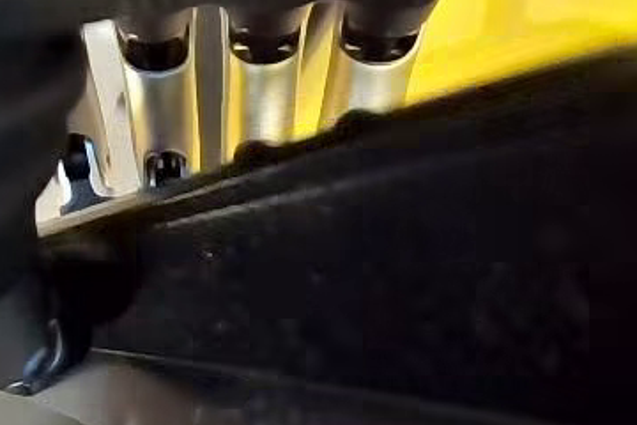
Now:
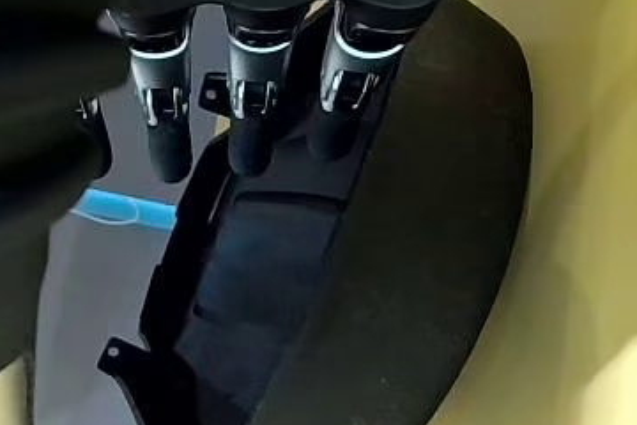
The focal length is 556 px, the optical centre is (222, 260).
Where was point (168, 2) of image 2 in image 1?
on the gripper
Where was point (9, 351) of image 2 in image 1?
on the gripper
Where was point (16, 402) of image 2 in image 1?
on the gripper
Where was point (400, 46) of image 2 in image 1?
on the gripper
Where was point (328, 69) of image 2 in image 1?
on the gripper
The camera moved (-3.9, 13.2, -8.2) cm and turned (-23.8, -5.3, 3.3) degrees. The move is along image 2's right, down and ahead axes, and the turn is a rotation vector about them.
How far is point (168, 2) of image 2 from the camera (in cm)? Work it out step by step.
Same point in image 1: it moves with the camera, so can't triangulate
Depth by eye: about 8.0 cm
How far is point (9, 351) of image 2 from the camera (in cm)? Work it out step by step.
Same point in image 1: it moves with the camera, so can't triangulate
Depth by eye: about 7.4 cm
